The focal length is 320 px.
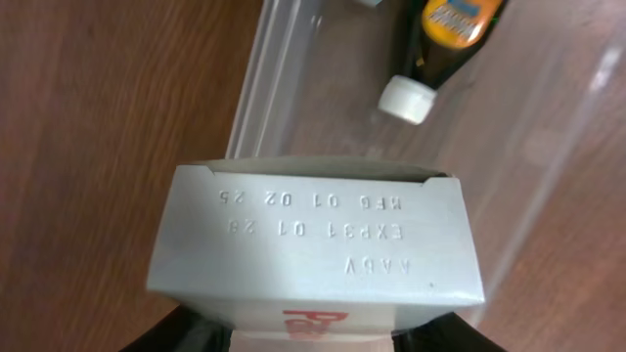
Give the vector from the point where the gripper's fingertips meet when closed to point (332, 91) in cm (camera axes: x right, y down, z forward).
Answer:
(1.4, -9.5, 13.1)

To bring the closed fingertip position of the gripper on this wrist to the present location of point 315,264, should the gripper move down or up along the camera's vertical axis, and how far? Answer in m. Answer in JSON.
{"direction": "up", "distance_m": 0.018}

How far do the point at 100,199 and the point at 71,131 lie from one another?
0.058 metres

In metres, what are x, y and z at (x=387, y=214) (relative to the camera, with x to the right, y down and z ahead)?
(0.015, 0.007, 0.064)

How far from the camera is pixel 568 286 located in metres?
0.247

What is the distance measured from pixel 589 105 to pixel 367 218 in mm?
243

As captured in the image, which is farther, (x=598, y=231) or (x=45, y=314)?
(x=45, y=314)

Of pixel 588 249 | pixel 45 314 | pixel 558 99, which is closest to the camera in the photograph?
pixel 558 99

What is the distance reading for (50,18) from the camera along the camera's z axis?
0.748 ft

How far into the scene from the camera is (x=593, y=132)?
220mm

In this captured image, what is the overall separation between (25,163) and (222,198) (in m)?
0.289

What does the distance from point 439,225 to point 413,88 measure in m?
0.145

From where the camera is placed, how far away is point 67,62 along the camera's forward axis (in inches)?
9.23

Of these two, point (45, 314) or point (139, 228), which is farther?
point (45, 314)

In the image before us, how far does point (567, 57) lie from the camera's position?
21.1 cm

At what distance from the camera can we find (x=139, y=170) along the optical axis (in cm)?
25.0

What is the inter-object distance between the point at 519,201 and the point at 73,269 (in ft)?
1.219

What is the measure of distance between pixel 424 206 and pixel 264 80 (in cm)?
18.8

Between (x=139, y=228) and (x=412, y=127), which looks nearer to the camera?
(x=412, y=127)

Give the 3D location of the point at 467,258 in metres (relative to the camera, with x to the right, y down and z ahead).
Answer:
(0.029, 0.015, 0.060)

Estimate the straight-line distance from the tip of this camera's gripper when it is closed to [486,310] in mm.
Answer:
228

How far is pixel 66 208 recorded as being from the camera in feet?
0.861

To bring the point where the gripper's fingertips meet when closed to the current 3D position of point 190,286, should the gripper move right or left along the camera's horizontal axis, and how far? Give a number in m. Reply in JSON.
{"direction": "left", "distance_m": 0.021}

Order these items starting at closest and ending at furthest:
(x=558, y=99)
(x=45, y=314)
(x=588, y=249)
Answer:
(x=558, y=99)
(x=588, y=249)
(x=45, y=314)

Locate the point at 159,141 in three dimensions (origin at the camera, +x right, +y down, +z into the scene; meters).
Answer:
(-0.118, -0.028, 0.243)

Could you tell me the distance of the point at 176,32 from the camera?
0.223 metres

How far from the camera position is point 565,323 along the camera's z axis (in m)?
0.254
